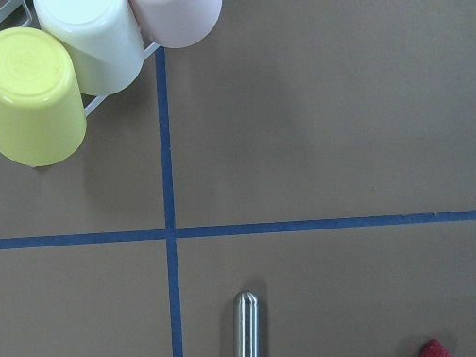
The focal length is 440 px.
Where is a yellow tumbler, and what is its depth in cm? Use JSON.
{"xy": [33, 109], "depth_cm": 27.8}
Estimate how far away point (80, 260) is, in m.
0.420
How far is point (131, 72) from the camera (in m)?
0.341
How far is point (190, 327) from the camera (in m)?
0.421
